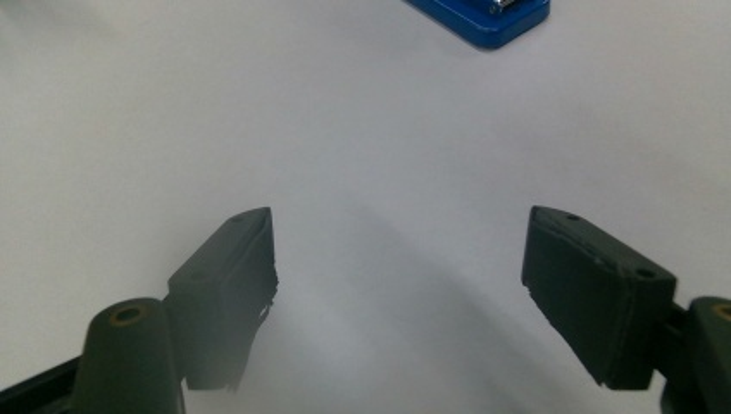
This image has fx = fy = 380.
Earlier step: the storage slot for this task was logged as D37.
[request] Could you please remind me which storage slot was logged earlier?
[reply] Slot D37.
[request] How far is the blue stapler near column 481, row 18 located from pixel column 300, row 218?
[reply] 134 mm
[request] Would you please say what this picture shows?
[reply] Two dark gripper fingers are spread open over a pale surface, with part of a blue object with a metal piece at the top edge.
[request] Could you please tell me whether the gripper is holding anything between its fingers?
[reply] No, it's empty.
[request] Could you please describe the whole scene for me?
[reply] The view looks onto a plain, pale surface with soft shadows across it. Dark gripper fingers reach in from the lower left and lower right, with an empty gap between them. At the top edge, a blue object with a shiny metal part is only partly in view.
